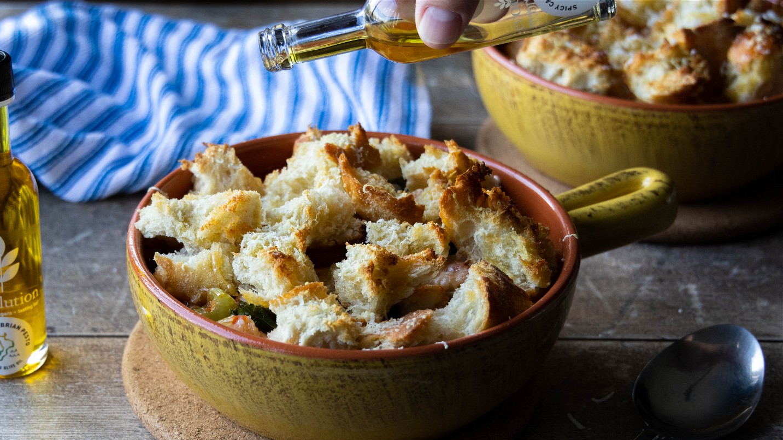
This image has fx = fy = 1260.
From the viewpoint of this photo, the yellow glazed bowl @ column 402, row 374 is 477 millimeters away.
